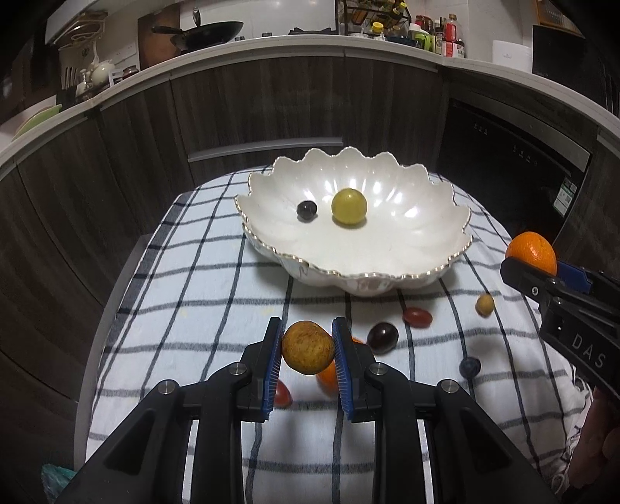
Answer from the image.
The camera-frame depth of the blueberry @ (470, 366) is 16.1 centimeters.
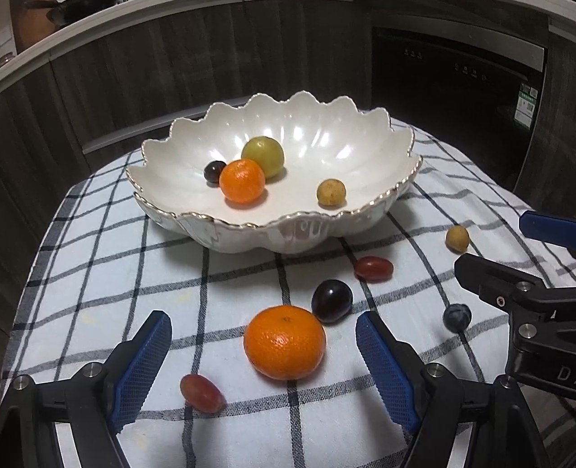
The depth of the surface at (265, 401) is 13.9 centimeters.
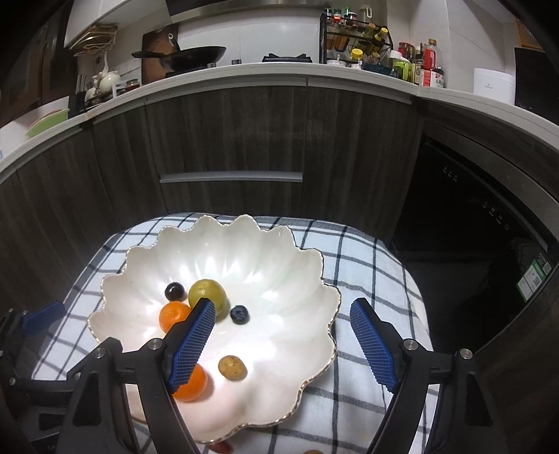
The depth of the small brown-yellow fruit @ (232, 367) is 17.7 centimeters.
